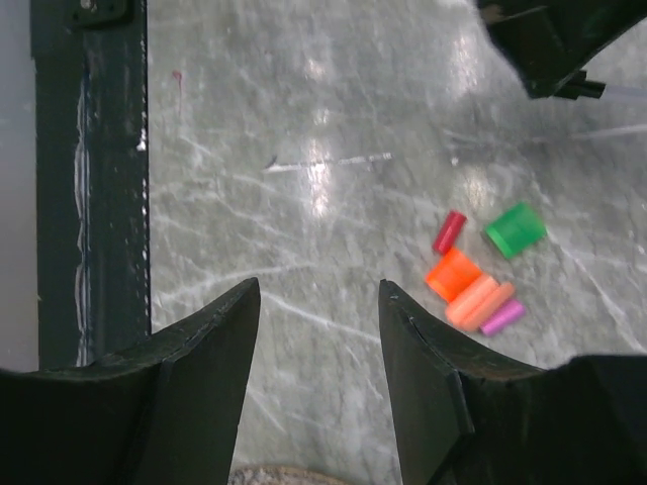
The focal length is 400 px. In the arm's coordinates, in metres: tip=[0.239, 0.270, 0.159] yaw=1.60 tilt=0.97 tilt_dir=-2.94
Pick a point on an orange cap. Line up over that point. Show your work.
Orange cap: at (455, 273)
Where the gripper would land: (374, 280)
Error right in the image: about 0.057 m
Error up in the image: about 0.005 m
Image right, in the arm's axes = (cos(yaw), sin(yaw)) = (cos(1.60), sin(1.60)) = (-0.029, 1.000)
Image up, in the arm's axes = (-sin(yaw), cos(yaw)) = (-1.000, -0.029)
Move = error right * image right + error up * image up = 0.057 * (-0.029, 1.000) + 0.005 * (-1.000, -0.029) = (-0.007, 0.057) m
Goal = tip + move = (0.239, 0.270) + (-0.007, 0.057) = (0.232, 0.327) m
Distance to move = sqrt((-0.007)^2 + 0.057^2) = 0.057 m
Lined up before moving (within 0.02 m)? 0.057 >= 0.02, so no
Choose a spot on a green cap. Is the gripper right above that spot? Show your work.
Green cap: at (520, 227)
Where the gripper would land: (374, 280)
Error right in the image: about 0.098 m
Error up in the image: about 0.035 m
Image right, in the arm's axes = (cos(yaw), sin(yaw)) = (cos(1.60), sin(1.60)) = (-0.029, 1.000)
Image up, in the arm's axes = (-sin(yaw), cos(yaw)) = (-1.000, -0.029)
Move = error right * image right + error up * image up = 0.098 * (-0.029, 1.000) + 0.035 * (-1.000, -0.029) = (-0.038, 0.097) m
Goal = tip + move = (0.239, 0.270) + (-0.038, 0.097) = (0.201, 0.367) m
Distance to move = sqrt((-0.038)^2 + 0.097^2) = 0.104 m
Lined up (within 0.02 m)? 0.104 >= 0.02, so no
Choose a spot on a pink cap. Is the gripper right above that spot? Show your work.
Pink cap: at (513, 310)
Where the gripper would land: (374, 280)
Error right in the image: about 0.092 m
Error up in the image: about -0.019 m
Image right, in the arm's axes = (cos(yaw), sin(yaw)) = (cos(1.60), sin(1.60)) = (-0.029, 1.000)
Image up, in the arm's axes = (-sin(yaw), cos(yaw)) = (-1.000, -0.029)
Move = error right * image right + error up * image up = 0.092 * (-0.029, 1.000) + (-0.019) * (-1.000, -0.029) = (0.016, 0.093) m
Goal = tip + move = (0.239, 0.270) + (0.016, 0.093) = (0.255, 0.363) m
Distance to move = sqrt(0.016^2 + 0.093^2) = 0.094 m
Lined up (within 0.02 m)? 0.094 >= 0.02, so no
